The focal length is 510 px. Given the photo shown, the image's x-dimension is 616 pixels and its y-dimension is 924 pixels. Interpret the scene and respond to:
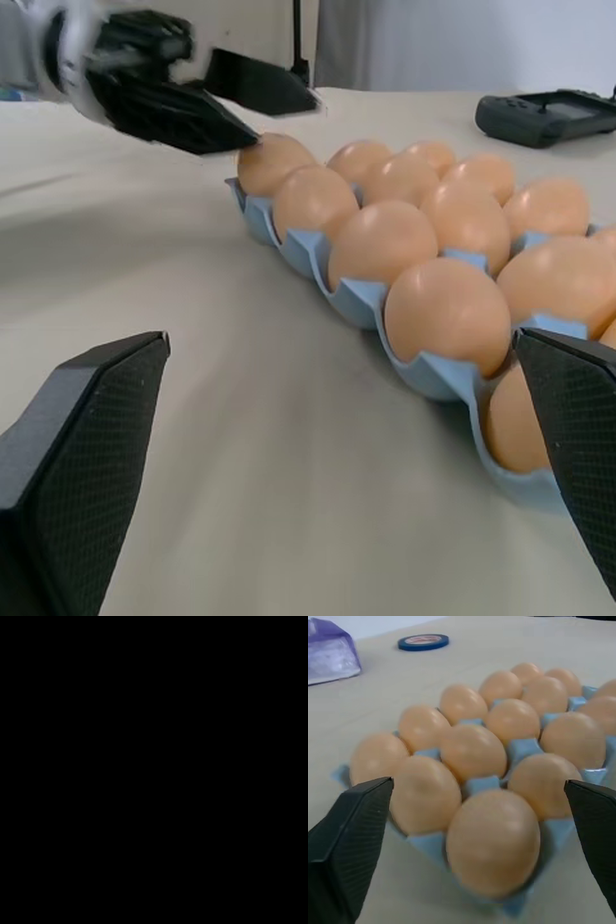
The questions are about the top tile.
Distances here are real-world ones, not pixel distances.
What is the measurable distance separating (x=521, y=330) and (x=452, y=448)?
0.274ft

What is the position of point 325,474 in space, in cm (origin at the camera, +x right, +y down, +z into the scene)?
(0.6, 5.3, 16.1)

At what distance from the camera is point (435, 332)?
0.164m

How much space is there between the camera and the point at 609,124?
588mm

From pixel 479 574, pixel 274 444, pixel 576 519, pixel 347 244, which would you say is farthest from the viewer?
pixel 347 244

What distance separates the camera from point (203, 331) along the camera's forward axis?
0.222 m

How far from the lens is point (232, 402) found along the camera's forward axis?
18.6 centimetres

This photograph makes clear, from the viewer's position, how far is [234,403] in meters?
0.185

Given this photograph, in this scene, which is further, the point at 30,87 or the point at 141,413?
the point at 30,87

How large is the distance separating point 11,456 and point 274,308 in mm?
183

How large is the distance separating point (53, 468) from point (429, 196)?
204mm

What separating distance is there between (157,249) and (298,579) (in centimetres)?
20.3

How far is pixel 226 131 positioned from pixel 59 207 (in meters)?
0.144

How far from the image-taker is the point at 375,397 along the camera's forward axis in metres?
0.193

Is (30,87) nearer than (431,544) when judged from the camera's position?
No

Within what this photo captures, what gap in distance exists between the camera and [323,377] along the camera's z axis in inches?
7.90

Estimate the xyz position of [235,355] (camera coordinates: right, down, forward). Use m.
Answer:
(-0.030, 0.019, 0.210)

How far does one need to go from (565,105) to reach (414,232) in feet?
1.705

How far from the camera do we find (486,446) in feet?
0.491

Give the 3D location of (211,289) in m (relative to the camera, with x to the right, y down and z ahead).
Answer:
(-0.048, -0.009, 0.253)

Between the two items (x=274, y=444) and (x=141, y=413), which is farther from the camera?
(x=274, y=444)

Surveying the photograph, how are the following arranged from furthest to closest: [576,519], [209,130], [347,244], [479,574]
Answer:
[209,130] → [347,244] → [479,574] → [576,519]

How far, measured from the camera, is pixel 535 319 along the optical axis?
17.7 cm
